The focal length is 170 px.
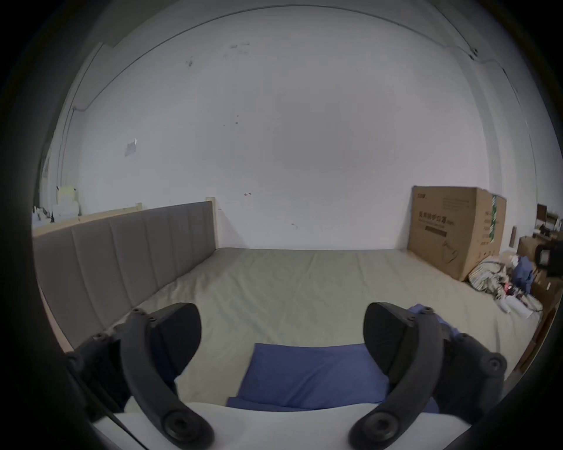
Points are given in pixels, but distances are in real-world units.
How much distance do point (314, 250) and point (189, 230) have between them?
0.800 metres

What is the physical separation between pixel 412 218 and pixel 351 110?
2.994 ft

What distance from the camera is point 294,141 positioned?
102.4 cm

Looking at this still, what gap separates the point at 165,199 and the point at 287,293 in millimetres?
1267

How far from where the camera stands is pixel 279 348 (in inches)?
13.86

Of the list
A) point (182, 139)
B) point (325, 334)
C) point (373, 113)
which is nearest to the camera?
point (325, 334)

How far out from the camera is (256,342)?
0.372 m

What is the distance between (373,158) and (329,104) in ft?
1.610

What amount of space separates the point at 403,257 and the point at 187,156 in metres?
1.738

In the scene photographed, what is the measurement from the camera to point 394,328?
0.058 metres

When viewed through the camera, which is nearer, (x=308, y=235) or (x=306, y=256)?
(x=306, y=256)

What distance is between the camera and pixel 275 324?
44.7 cm

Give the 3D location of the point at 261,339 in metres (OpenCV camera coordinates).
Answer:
(-0.056, 0.310, 0.384)

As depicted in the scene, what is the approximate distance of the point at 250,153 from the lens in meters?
1.071

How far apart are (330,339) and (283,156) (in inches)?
40.70

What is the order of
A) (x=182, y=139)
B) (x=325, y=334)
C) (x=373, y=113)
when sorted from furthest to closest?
(x=182, y=139) > (x=373, y=113) > (x=325, y=334)

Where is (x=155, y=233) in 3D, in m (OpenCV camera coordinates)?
(-0.536, 0.032, 0.577)

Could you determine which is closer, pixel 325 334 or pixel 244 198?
pixel 325 334

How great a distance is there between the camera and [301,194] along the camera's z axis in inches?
42.95

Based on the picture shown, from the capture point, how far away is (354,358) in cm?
29.6

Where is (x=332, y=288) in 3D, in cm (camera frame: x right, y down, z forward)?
(20.8, 26.1, 63.6)

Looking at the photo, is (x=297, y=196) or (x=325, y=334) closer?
(x=325, y=334)

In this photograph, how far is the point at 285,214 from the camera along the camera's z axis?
3.699 ft
